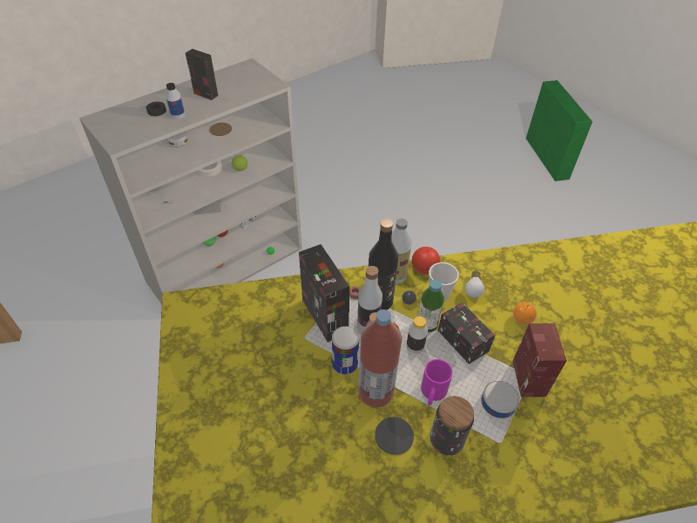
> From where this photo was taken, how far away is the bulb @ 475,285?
5.0 ft
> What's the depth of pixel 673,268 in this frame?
5.4 ft
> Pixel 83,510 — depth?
6.5 ft
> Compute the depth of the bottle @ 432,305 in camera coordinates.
4.5 ft
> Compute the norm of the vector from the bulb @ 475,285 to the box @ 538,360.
1.1 ft
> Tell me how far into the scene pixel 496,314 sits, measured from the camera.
5.0 ft
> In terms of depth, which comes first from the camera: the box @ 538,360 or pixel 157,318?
The box @ 538,360
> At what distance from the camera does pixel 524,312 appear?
4.8 ft
